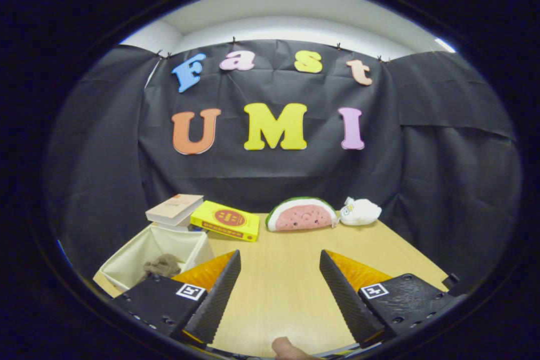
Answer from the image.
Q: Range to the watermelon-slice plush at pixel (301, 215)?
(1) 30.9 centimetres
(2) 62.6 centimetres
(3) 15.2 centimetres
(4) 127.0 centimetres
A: (2) 62.6 centimetres
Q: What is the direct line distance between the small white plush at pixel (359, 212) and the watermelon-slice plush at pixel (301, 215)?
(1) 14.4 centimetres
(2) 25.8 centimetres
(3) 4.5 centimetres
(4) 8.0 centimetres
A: (2) 25.8 centimetres
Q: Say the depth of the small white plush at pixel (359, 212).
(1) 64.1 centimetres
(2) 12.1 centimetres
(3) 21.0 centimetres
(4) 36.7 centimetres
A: (1) 64.1 centimetres
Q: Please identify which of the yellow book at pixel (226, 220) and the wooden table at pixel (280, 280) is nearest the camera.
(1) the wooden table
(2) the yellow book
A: (1) the wooden table
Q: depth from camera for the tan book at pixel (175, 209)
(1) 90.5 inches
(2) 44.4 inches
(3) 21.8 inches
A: (3) 21.8 inches
